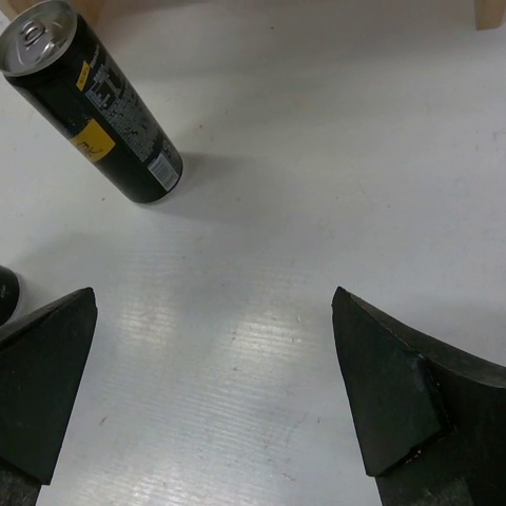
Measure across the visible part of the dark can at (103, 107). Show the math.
Actual size ≈ 14.8 cm
Edge pixels: (15, 19), (177, 182)
Size in pixels = √((177 − 15)² + (182 − 19)²) = 230 px
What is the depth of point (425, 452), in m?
0.08
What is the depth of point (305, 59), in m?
0.35
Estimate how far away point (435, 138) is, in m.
0.29
